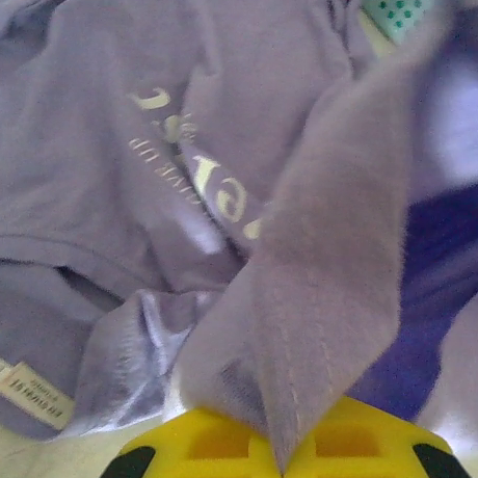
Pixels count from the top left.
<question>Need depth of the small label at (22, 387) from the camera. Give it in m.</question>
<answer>0.207 metres</answer>
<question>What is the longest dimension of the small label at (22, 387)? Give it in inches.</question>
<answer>1.5 inches</answer>
